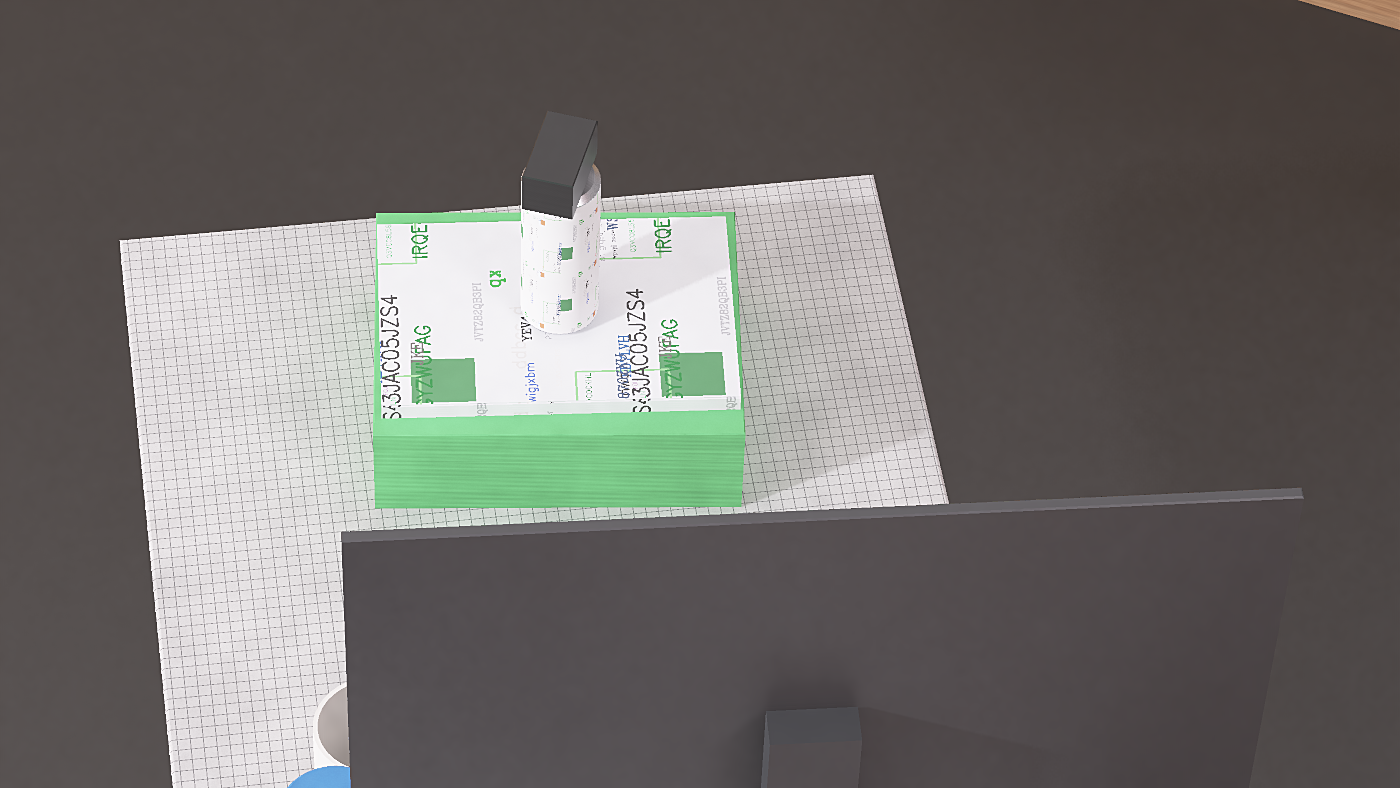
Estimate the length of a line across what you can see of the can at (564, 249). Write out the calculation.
Actual span ≈ 5.2 cm
Edges: (521, 249), (599, 249)
Span in pixels = 599 - 521 = 78 px
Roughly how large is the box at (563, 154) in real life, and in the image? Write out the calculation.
Actual span ≈ 7.0 cm
Edges: (542, 212), (577, 117)
Span in pixels = √((577 - 542)² + (212 - 117)²) = 101 px
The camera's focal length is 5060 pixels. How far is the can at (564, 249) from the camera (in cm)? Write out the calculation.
Distance from the camera = focal length · actual span / span in pixels = 5060 · 5.2 / 78 = 337.3 cm
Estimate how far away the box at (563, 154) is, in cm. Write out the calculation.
Distance from the camera = focal length · actual span / span in pixels = 5060 · 7.0 / 101 = 350.7 cm
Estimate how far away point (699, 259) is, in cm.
349.8
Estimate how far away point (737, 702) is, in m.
3.003
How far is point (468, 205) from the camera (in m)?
4.622
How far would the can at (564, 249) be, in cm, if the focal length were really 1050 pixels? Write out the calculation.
Distance from the camera = focal length · actual span / span in pixels = 1050 · 5.2 / 78 = 70.0 cm
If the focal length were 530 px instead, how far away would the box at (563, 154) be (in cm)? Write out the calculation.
Distance from the camera = focal length · actual span / span in pixels = 530 · 7.0 / 101 = 36.7 cm
